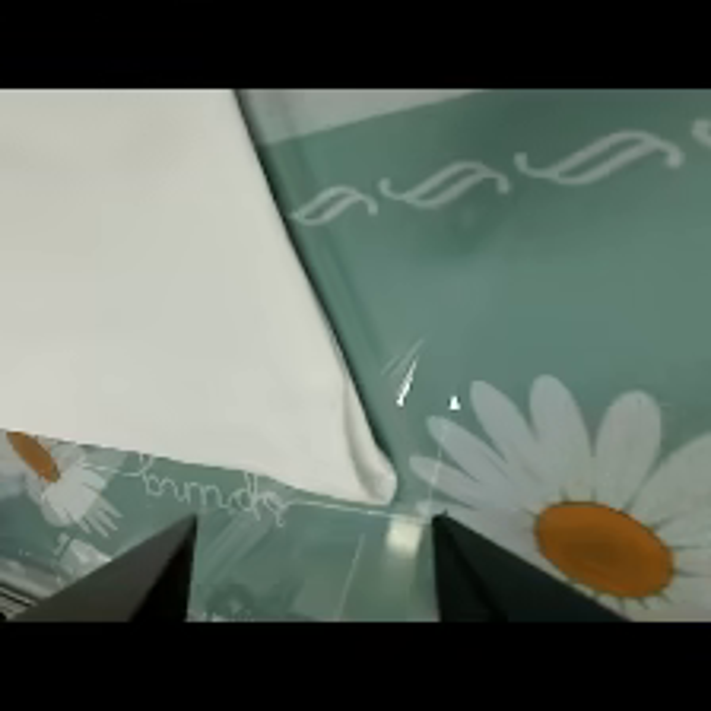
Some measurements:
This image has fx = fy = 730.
Operator: The surface at (433, 131) or the surface at (423, 372): which one is farther away from the camera?
Robot: The surface at (423, 372).
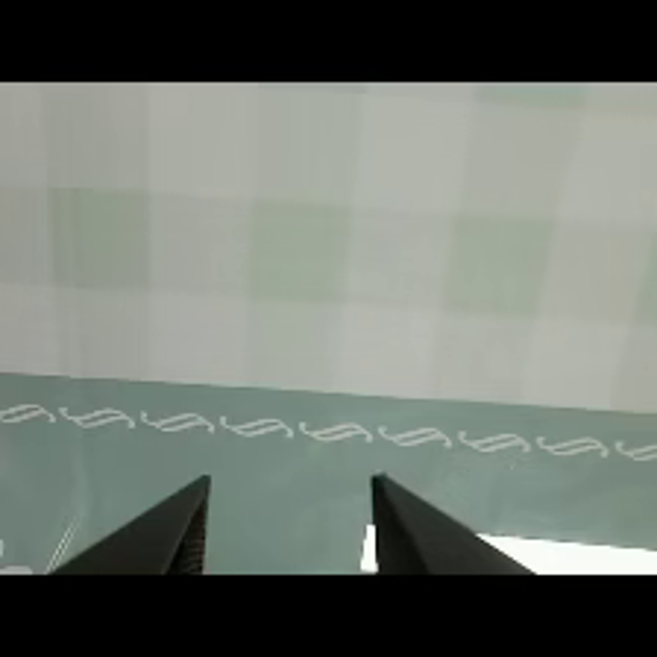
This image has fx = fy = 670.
Operator: The surface at (253, 552) or the surface at (268, 306): which one is farther away from the camera?
Robot: The surface at (253, 552).
